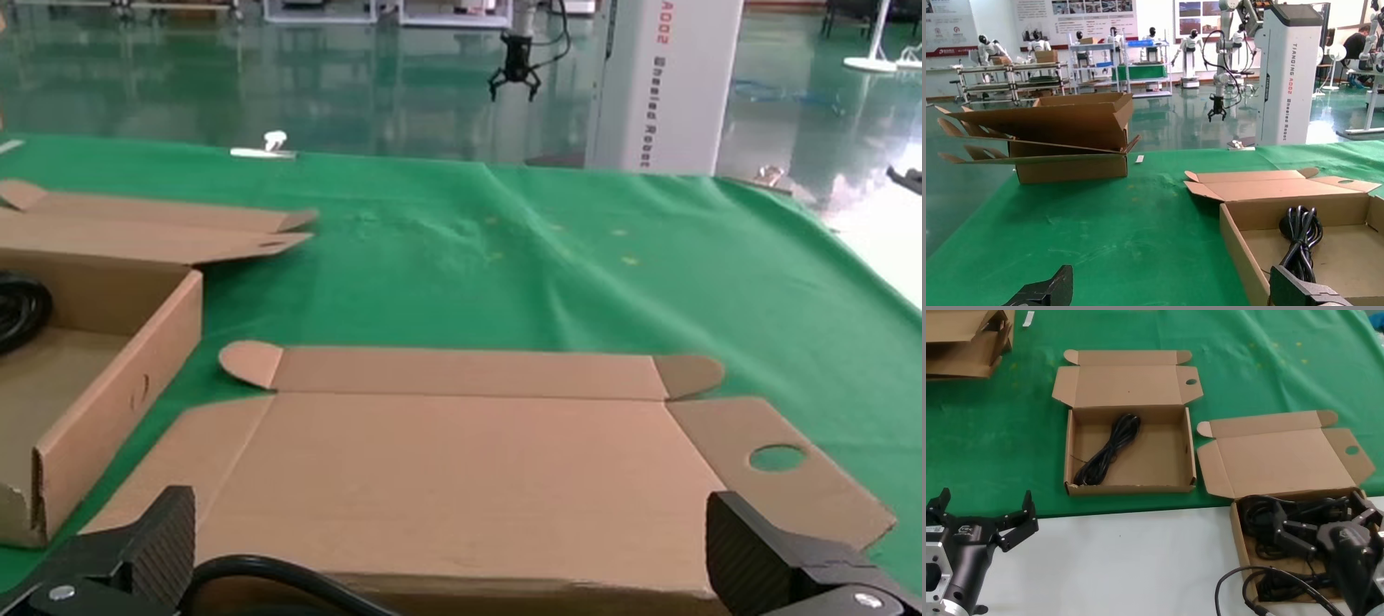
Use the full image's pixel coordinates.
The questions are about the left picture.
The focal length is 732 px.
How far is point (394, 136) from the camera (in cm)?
313.8
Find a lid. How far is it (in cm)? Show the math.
Pixel: (480, 475)
Edge pixels: (157, 443), (859, 485)
Span in the image = √((859 - 157)² + (485 - 443)²) = 703 px
Real span ≈ 34.3 cm
Distance = focal length × real span / span in the image = 732 × 34.3 / 703 = 35.7 cm
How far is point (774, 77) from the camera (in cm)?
404.8
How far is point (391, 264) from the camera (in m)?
0.57
